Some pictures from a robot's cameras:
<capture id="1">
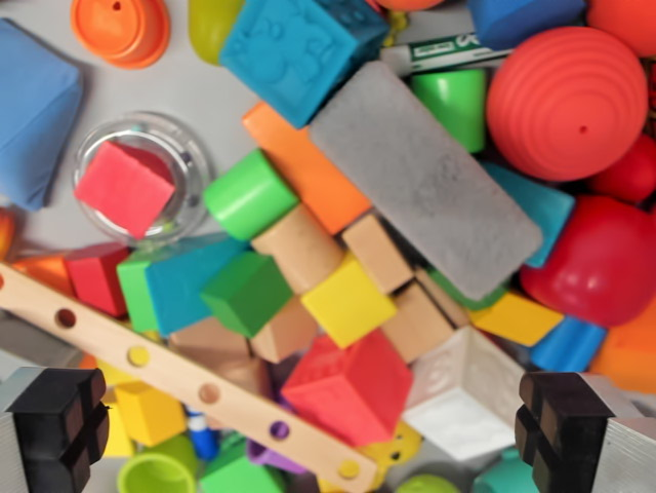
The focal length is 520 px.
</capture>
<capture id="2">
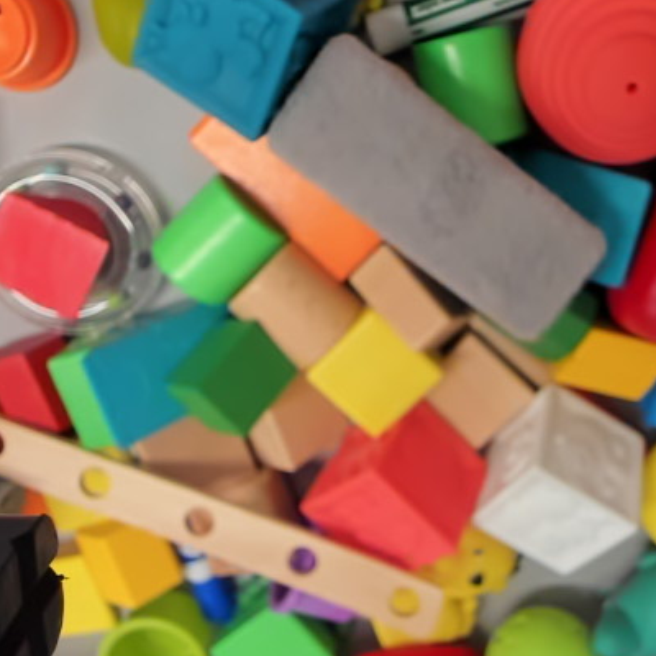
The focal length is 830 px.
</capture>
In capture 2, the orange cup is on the left.
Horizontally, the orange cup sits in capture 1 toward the left.
